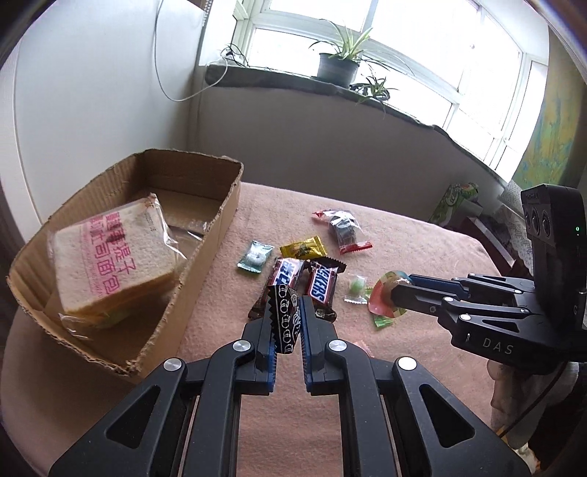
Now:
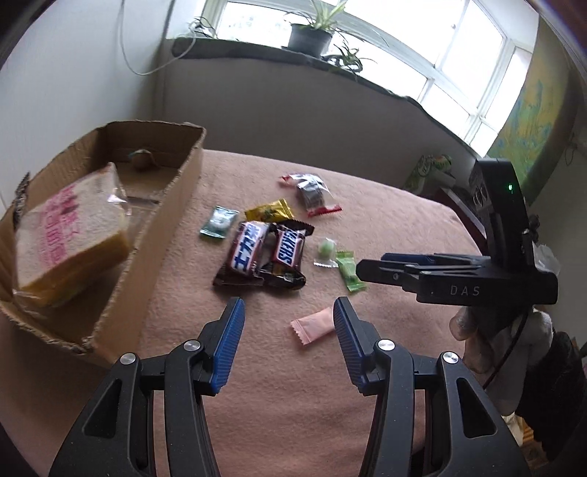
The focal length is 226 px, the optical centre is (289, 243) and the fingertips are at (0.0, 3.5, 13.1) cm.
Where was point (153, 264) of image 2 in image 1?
[193, 295]
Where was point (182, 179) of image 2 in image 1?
[222, 214]
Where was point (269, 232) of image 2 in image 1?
[303, 268]
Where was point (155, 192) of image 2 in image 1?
[193, 222]
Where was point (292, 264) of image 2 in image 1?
[324, 301]
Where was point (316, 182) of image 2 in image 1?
[348, 219]
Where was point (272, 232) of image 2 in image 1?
[306, 269]
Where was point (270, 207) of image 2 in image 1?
[304, 244]
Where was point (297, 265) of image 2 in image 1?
[329, 302]
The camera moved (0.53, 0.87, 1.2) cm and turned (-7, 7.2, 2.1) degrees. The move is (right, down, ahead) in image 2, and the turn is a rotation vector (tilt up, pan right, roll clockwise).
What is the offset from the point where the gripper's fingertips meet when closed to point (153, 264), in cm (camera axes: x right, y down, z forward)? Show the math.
Match in image 1: (193, 295)
Lens distortion: too large to triangulate
Depth ≈ 14.3 cm
Right of the camera ≈ -9.9 cm
Down from the camera ≈ 1.5 cm
From the fingertips = (right, down, depth) - fingertips = (-9.9, 1.5, 14.3) - (0.0, 3.5, 13.1) = (-9.9, -2.0, 1.2) cm
Would closing now pinch that exact spot? no
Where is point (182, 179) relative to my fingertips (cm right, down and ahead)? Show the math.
Match in image 1: (222, 214)
Lens distortion: too large to triangulate
Depth ≈ 17.3 cm
Right of the camera ≈ -9.2 cm
Down from the camera ≈ -5.5 cm
From the fingertips = (right, down, depth) - fingertips = (-9.2, -5.5, 17.3) - (0.0, 3.5, 13.1) = (-9.2, -9.0, 4.2) cm
Would closing now pinch that exact spot? no
